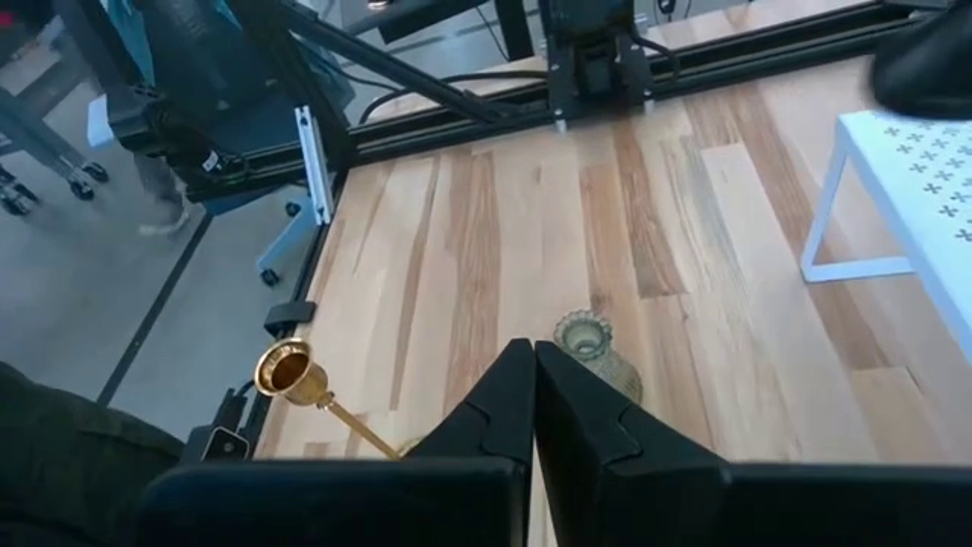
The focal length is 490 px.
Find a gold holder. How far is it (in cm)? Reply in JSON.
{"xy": [292, 377], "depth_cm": 26.2}
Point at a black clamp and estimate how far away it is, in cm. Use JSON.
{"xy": [289, 313], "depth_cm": 54.8}
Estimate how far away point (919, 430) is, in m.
0.317
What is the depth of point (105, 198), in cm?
277.1
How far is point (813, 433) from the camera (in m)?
0.334
